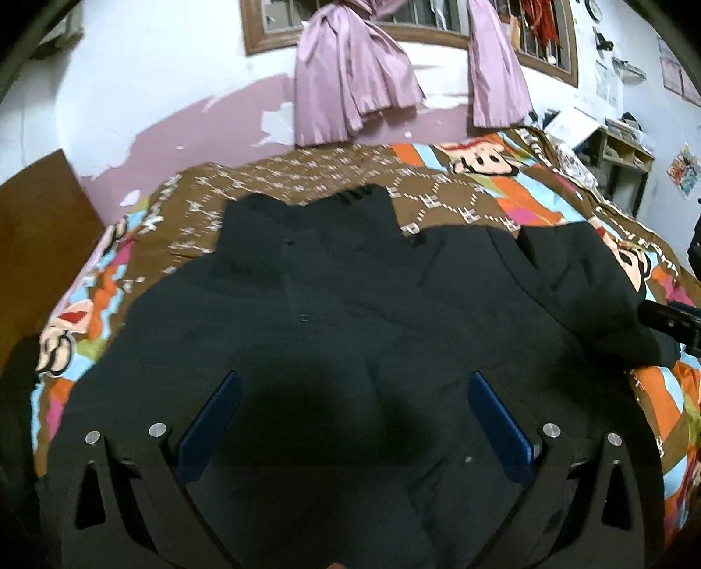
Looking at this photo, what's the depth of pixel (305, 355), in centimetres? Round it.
It's 23 centimetres away.
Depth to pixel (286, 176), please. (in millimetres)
Estimated at 713 millimetres.
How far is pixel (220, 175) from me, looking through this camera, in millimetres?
Roughly 631 millimetres from the viewpoint.
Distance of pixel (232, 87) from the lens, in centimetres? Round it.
It's 67 centimetres away.
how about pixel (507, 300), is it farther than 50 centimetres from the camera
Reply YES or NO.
NO
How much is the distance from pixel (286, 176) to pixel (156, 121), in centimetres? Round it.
Estimated: 63 centimetres.
